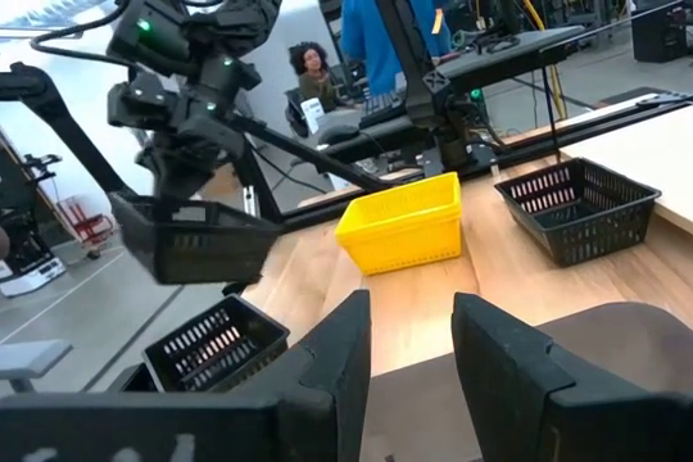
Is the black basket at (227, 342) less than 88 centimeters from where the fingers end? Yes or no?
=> Yes.
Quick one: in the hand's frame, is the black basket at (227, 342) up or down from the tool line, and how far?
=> Down 22.7 centimeters.
